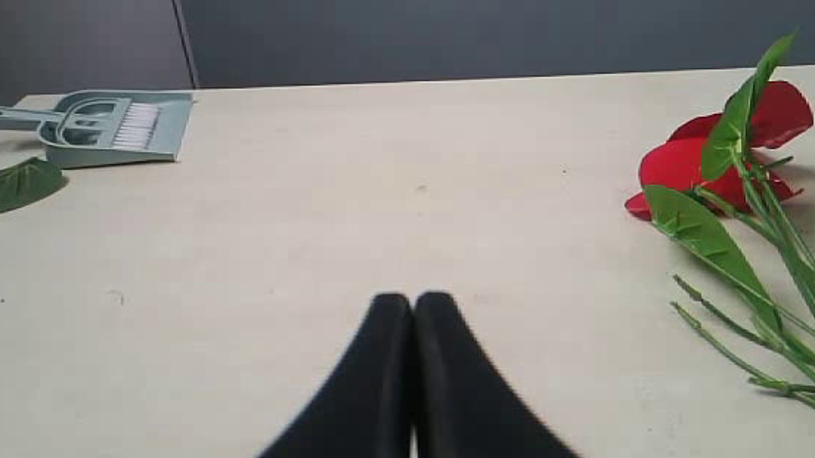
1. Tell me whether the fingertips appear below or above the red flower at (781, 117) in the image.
below
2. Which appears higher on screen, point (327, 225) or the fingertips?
point (327, 225)
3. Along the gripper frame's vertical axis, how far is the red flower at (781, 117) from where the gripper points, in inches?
3 inches down
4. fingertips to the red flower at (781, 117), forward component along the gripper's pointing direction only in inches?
14 inches
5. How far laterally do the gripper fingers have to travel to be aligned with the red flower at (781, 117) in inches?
10 inches right
